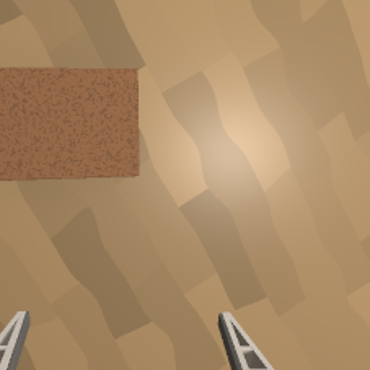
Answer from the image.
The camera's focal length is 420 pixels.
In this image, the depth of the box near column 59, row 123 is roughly 13.5 in.
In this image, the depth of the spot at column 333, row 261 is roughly 20.1 in.
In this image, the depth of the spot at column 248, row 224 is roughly 18.7 in.
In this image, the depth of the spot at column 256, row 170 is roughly 18.6 in.
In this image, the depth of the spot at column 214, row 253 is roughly 18.3 in.
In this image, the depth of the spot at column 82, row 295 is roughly 16.6 in.
